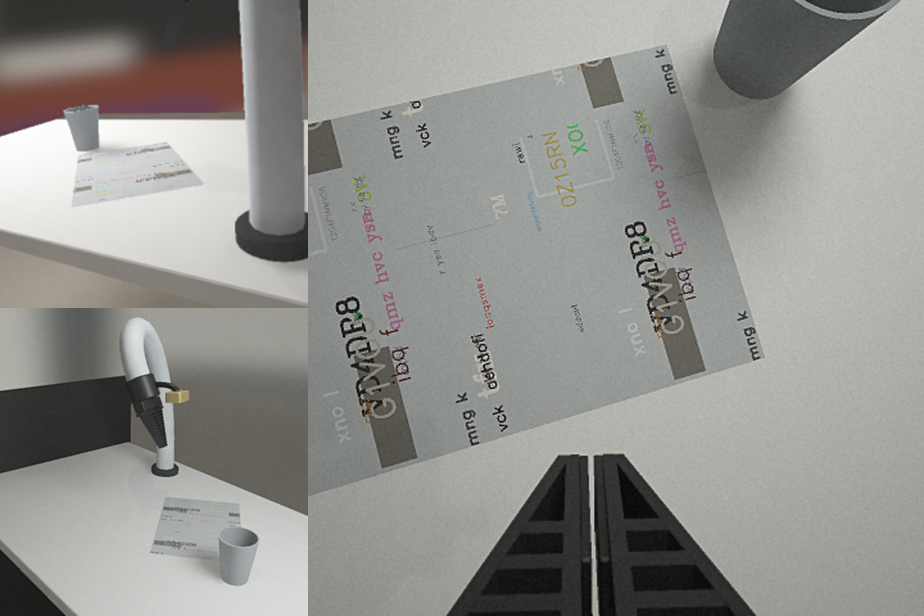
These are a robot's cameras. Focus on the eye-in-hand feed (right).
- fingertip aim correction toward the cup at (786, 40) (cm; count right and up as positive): +10.6, +10.9
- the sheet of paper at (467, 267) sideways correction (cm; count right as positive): -6.7
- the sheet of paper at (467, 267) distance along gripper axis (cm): 22.0
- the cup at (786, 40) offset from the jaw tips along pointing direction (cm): 21.5
